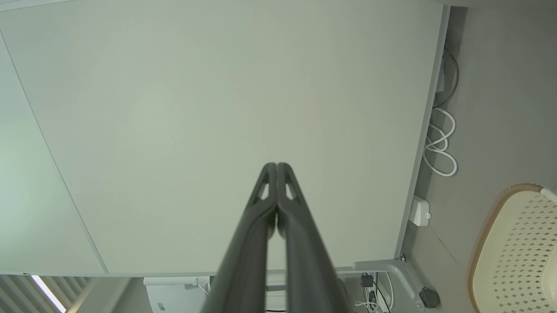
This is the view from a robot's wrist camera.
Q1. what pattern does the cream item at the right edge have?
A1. It has rows of small holes across its surface.

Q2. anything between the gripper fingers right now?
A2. No, the fingertips are closed together with nothing visible between them.

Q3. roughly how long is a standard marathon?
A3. About 42.2 km

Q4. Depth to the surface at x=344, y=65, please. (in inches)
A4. 23.6 inches.

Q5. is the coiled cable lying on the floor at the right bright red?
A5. No, the coiled cable on the floor is white.

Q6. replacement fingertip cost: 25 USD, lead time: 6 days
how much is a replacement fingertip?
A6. A replacement fingertip costs 25 USD.

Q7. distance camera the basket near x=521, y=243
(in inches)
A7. 15.1 inches.

